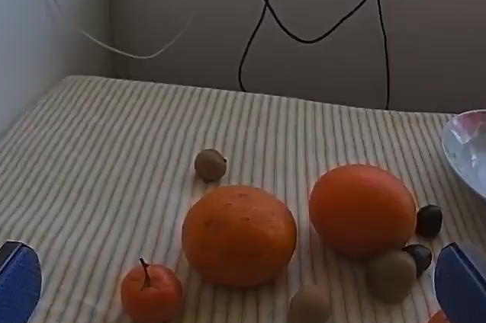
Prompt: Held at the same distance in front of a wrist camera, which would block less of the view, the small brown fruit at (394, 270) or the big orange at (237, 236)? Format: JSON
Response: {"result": "the small brown fruit"}

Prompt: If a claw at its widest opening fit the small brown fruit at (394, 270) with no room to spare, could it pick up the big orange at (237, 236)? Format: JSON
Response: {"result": "no"}

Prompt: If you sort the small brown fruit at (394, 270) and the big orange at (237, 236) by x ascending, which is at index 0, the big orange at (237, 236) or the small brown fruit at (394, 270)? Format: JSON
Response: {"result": "the big orange"}

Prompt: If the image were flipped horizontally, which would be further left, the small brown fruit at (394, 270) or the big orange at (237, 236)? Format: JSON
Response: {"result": "the small brown fruit"}

